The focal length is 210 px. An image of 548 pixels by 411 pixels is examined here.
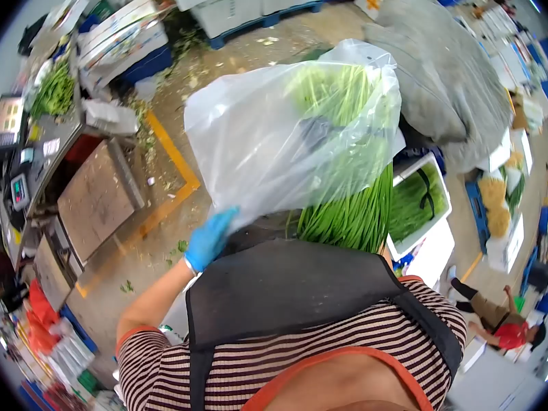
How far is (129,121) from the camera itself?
3.531 ft

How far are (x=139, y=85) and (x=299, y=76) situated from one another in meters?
1.619

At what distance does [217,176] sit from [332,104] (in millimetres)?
268

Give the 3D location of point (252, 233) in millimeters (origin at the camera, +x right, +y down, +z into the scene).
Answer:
(-52, 70, 518)

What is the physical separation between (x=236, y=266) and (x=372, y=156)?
0.284 metres

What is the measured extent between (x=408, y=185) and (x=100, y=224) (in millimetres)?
1764

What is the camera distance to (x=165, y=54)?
1219mm

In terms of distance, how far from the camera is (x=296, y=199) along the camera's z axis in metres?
0.372

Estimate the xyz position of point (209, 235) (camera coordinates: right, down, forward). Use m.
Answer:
(-0.137, 0.063, 0.431)

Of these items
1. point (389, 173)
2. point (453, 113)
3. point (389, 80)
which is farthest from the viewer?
point (453, 113)

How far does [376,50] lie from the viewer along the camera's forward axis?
29.0 centimetres

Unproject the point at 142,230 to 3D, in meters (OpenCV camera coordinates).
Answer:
(-1.015, 0.195, 1.385)

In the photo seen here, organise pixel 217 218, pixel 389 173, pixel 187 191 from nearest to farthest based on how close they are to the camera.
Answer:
pixel 389 173 < pixel 217 218 < pixel 187 191

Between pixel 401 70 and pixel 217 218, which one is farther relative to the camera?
pixel 401 70

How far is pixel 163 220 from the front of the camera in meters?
1.416

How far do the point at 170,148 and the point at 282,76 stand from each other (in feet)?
4.400

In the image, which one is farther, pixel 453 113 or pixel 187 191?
pixel 187 191

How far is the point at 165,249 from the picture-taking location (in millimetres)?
1422

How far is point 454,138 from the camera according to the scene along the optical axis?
0.564 m

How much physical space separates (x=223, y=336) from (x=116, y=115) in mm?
1402

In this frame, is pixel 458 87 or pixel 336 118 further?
pixel 458 87

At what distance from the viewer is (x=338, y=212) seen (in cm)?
36.1

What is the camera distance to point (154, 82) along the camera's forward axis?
4.186 ft
